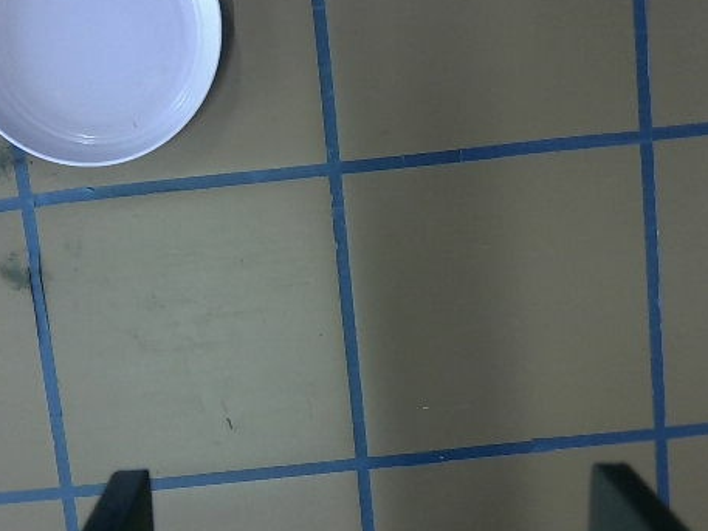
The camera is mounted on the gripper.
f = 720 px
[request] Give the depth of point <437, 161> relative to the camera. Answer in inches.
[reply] 21.8
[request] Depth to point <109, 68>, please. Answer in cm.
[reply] 52.5
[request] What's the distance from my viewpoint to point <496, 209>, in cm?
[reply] 56.2
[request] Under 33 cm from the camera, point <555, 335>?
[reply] no
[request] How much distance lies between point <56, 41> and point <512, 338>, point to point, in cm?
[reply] 42.0
